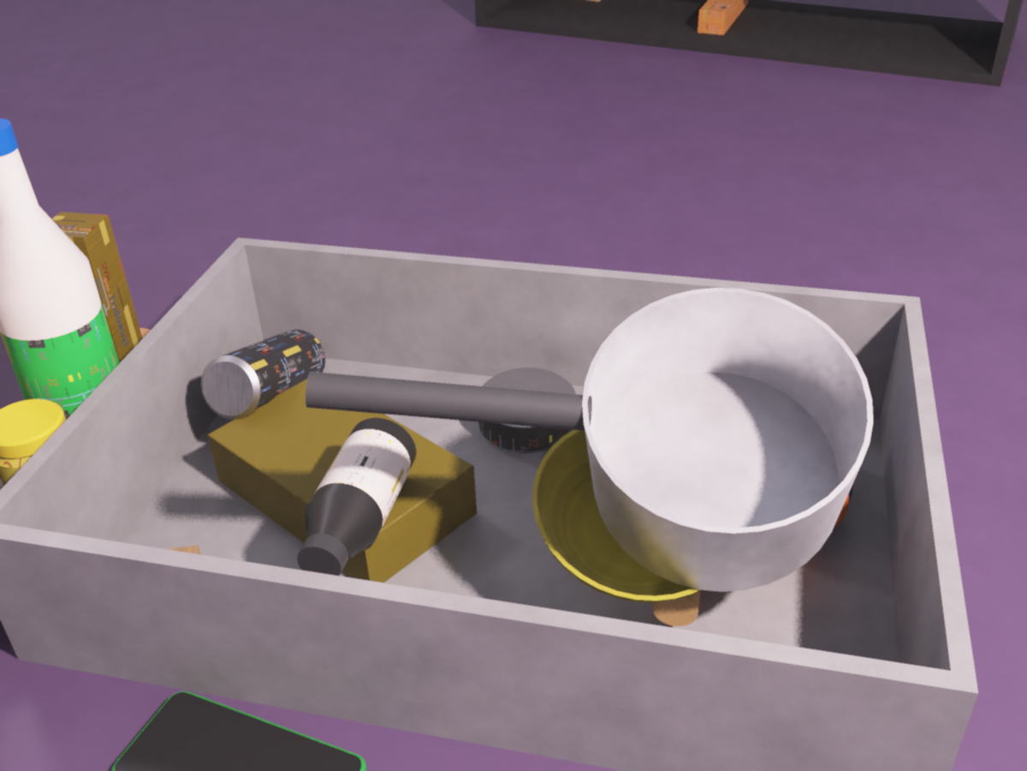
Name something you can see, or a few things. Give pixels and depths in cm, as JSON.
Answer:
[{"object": "bottle", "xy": [356, 495], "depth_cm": 70.1}, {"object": "pot", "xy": [689, 432], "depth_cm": 72.4}]

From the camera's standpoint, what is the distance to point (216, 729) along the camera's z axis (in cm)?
66.9

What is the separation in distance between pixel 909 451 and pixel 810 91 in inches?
37.92

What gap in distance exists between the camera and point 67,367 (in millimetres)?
805

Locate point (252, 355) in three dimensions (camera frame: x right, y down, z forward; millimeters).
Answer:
(-213, -25, 864)

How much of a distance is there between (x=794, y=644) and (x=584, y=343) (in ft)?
1.097

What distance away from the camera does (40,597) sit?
2.236 ft

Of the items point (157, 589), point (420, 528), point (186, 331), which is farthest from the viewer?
point (186, 331)

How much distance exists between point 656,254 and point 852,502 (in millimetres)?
431

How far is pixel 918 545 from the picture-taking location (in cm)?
67.6

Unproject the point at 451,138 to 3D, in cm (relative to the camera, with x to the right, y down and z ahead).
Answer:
(-8.6, -34.2, 146.2)

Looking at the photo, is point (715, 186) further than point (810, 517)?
Yes

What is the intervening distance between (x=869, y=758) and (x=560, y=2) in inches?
63.80

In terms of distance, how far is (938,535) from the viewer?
632 millimetres

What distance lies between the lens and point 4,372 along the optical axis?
1022mm

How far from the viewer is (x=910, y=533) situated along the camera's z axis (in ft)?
2.333

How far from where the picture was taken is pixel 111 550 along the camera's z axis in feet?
2.111

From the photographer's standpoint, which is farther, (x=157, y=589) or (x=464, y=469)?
(x=464, y=469)
